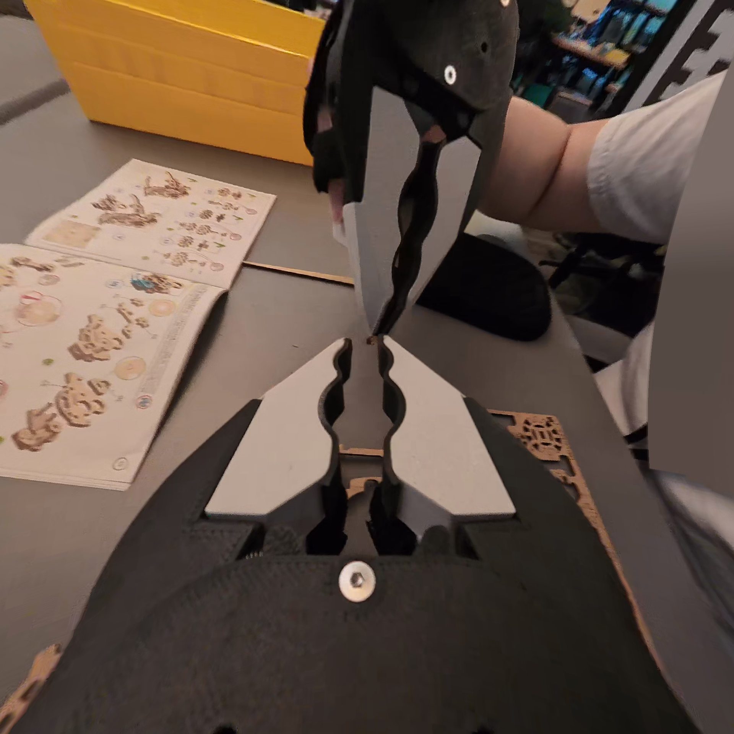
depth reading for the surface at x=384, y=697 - 3.9 cm.
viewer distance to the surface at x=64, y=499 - 14.4 cm.
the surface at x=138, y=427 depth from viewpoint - 16.6 cm.
